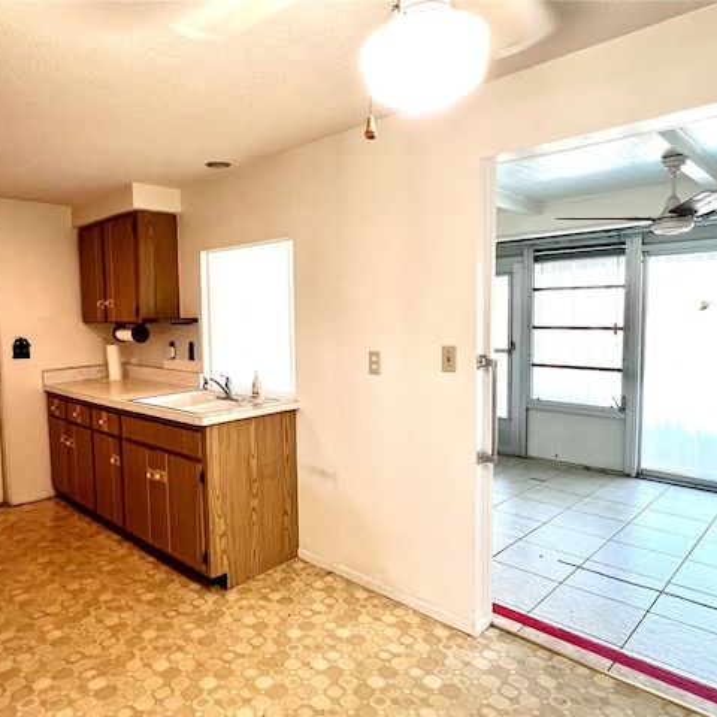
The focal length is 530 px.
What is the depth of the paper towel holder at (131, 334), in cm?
418.6
